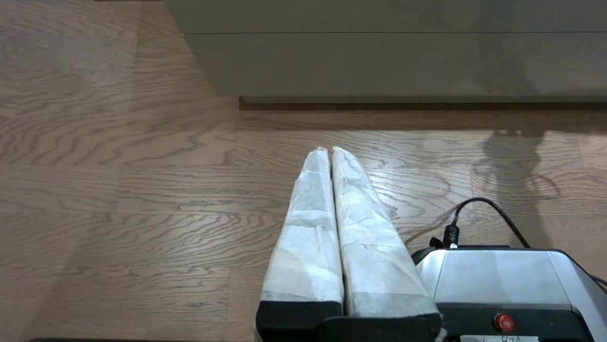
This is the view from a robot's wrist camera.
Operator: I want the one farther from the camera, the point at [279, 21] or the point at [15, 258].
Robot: point at [15, 258]
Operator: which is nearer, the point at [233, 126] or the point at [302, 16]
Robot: point at [302, 16]
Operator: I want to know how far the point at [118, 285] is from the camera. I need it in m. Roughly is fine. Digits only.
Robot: 0.80
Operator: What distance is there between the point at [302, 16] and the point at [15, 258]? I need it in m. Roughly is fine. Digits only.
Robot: 0.90
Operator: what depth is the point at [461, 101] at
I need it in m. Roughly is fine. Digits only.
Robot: 0.89
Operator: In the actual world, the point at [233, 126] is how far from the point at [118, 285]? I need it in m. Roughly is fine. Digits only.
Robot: 0.49
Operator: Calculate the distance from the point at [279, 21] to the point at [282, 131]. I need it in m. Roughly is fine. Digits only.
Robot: 0.37
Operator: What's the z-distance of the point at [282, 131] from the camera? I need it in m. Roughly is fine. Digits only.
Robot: 0.90
